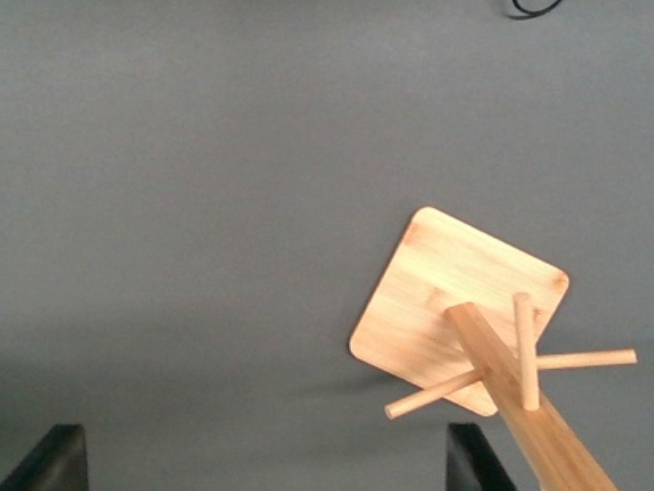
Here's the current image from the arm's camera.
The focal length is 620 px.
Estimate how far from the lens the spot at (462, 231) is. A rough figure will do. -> Approx. 58 centimetres
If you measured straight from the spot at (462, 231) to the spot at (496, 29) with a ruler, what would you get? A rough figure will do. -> Approx. 18 centimetres
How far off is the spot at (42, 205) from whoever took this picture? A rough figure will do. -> Approx. 58 centimetres
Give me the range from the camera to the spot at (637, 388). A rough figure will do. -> Approx. 62 centimetres
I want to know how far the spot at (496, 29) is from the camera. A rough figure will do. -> Approx. 56 centimetres
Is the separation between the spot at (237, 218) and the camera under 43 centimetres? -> No
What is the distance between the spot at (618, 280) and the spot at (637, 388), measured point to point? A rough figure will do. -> Approx. 11 centimetres
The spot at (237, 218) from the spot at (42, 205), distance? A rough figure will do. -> Approx. 19 centimetres
